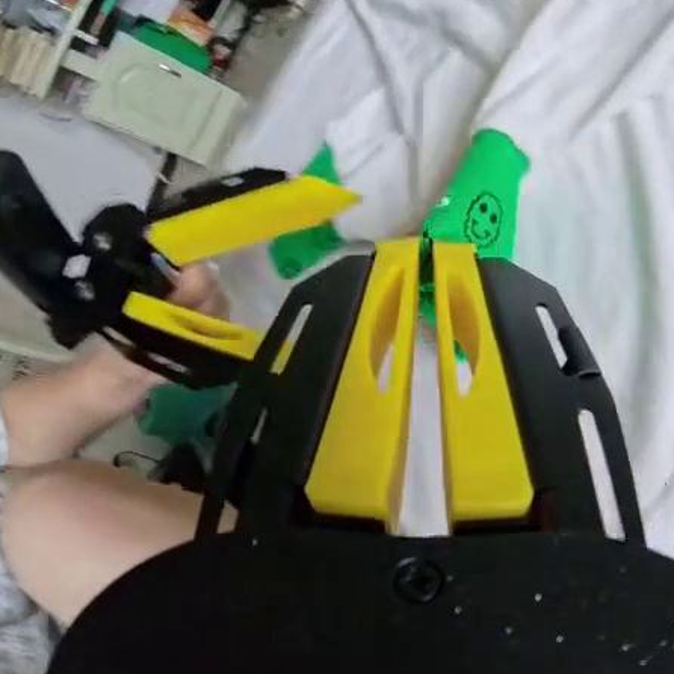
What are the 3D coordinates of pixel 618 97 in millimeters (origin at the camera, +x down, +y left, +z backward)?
(-150, -177, -204)

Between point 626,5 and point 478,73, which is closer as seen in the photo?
point 626,5

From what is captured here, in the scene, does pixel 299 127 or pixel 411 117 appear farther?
pixel 299 127

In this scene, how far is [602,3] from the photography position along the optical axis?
0.683 feet

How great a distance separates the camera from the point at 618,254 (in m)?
0.207

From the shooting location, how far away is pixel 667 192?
0.604 ft

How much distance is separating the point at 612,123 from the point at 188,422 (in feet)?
5.736

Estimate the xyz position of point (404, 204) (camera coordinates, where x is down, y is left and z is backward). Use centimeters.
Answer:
(-10.8, -5.3, -33.8)

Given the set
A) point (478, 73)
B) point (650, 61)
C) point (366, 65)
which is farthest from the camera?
point (366, 65)

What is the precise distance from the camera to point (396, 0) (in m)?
0.386

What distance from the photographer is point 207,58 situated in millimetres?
2129

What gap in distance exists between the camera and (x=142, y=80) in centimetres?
187.1

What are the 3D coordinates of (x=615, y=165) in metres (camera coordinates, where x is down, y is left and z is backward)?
(-0.101, -0.167, -0.208)

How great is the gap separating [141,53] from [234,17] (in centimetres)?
88.5

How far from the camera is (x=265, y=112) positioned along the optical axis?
1.816 feet

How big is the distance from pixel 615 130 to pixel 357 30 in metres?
0.364

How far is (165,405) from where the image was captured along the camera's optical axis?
1.629m

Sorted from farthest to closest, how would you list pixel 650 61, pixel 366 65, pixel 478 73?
1. pixel 366 65
2. pixel 478 73
3. pixel 650 61

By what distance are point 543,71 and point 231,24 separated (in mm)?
2887

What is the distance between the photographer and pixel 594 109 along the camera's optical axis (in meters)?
0.218

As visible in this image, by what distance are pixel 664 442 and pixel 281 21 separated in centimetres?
256.3

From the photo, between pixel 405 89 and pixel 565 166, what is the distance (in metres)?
0.193

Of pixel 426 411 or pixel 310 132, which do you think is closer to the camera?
pixel 426 411
